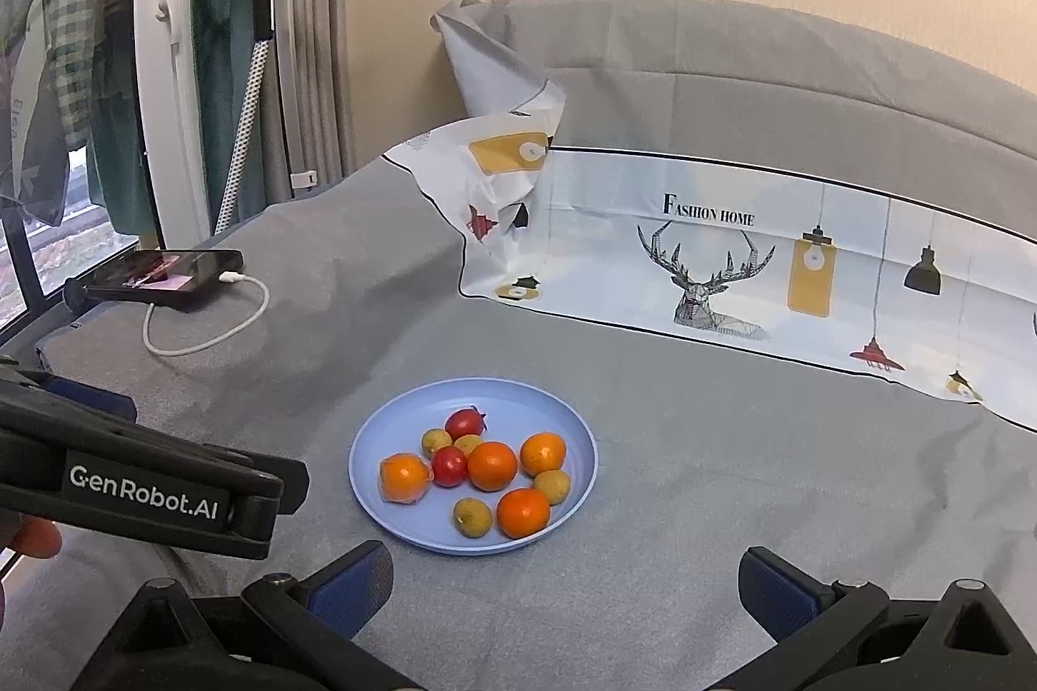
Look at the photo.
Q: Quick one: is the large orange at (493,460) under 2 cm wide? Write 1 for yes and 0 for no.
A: 0
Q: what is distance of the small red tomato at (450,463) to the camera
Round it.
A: about 40 cm
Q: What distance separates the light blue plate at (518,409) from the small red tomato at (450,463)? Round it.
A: about 10 cm
